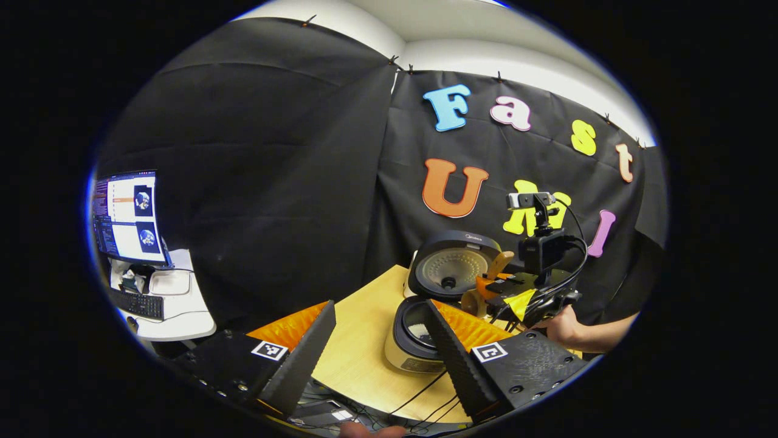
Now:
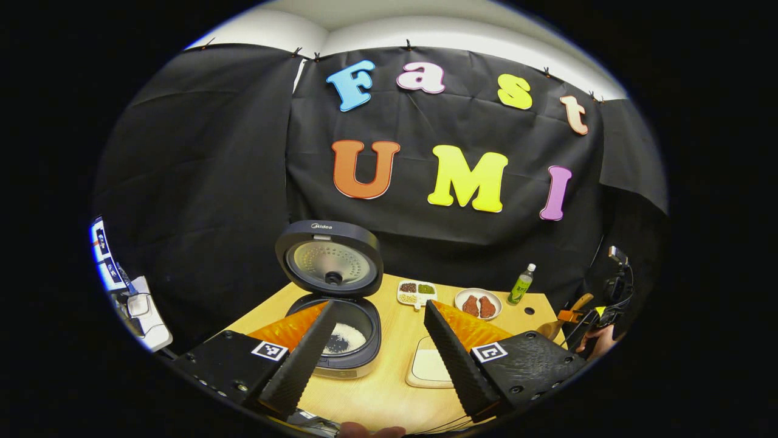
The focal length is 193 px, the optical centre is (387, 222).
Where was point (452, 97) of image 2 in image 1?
[535, 136]
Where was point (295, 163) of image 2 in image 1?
[386, 170]
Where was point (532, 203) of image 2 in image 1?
[582, 240]
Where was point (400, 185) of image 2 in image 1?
[481, 209]
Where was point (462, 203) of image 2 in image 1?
[530, 233]
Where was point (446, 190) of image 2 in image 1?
[519, 221]
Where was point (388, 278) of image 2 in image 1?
hidden
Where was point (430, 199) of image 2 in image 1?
[505, 226]
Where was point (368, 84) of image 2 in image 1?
[464, 109]
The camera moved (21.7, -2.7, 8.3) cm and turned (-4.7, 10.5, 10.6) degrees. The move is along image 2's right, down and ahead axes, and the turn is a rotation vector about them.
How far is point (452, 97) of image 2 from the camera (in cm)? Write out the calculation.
In image 1: (535, 136)
Lens distortion: too large to triangulate
Estimated depth ~ 64.0 cm
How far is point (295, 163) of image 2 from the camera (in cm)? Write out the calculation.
In image 1: (386, 170)
Lens distortion: too large to triangulate
Estimated depth ~ 86.5 cm
